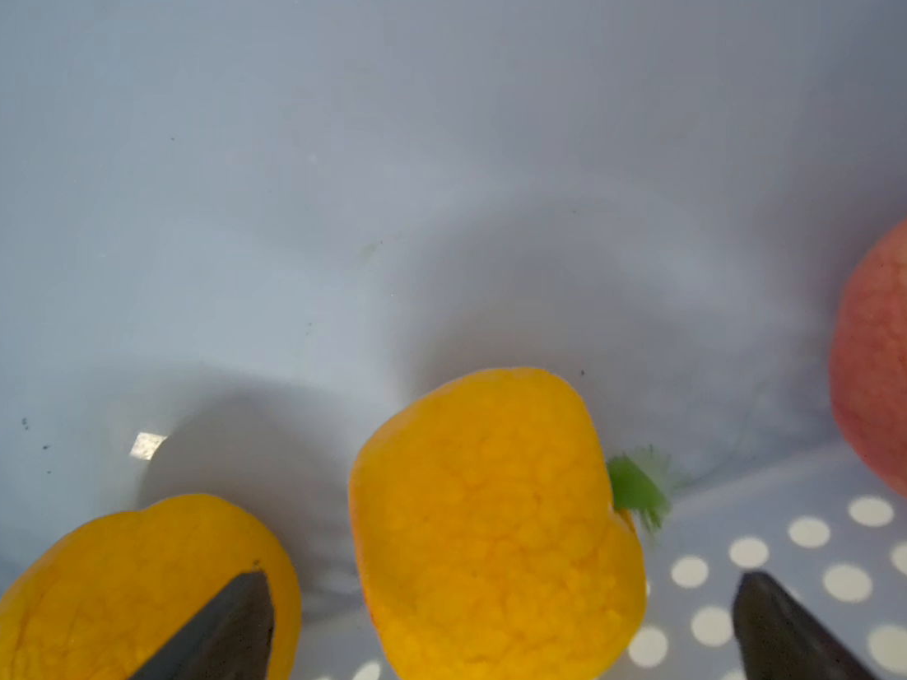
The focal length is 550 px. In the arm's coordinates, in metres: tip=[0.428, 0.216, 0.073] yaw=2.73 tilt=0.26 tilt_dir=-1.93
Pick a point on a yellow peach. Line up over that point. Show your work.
Yellow peach: pixel (495, 533)
Where the gripper would land: (500, 610)
Error right in the image ~ -0.001 m
Error up in the image ~ 0.012 m
Image right, in the arm's axes = (cos(yaw), sin(yaw)) = (cos(2.73), sin(2.73)) = (-0.916, 0.400)
Image up, in the arm's axes = (-sin(yaw), cos(yaw)) = (-0.400, -0.916)
Move = error right * image right + error up * image up = -0.001 * (-0.916, 0.400) + 0.012 * (-0.400, -0.916) = (-0.004, -0.011) m
New position = tip + move = (0.428, 0.216) + (-0.004, -0.011) = (0.424, 0.205) m
Distance to move = sqrt((-0.004)**2 + (-0.011)**2) = 0.012 m
Lined up to begin with (within 0.02 m)? 0.012 < 0.02, so yes
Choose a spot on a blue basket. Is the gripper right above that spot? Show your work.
Blue basket: pixel (324, 78)
Where the gripper would land: (500, 610)
Error right in the image ~ -0.042 m
Error up in the image ~ 0.089 m
Image right, in the arm's axes = (cos(yaw), sin(yaw)) = (cos(2.73), sin(2.73)) = (-0.916, 0.400)
Image up, in the arm's axes = (-sin(yaw), cos(yaw)) = (-0.400, -0.916)
Move = error right * image right + error up * image up = -0.042 * (-0.916, 0.400) + 0.089 * (-0.400, -0.916) = (0.003, -0.098) m
New position = tip + move = (0.428, 0.216) + (0.003, -0.098) = (0.431, 0.118) m
Distance to move = sqrt(0.003**2 + (-0.098)**2) = 0.098 m
Lined up (within 0.02 m)? 0.098 >= 0.02, so no
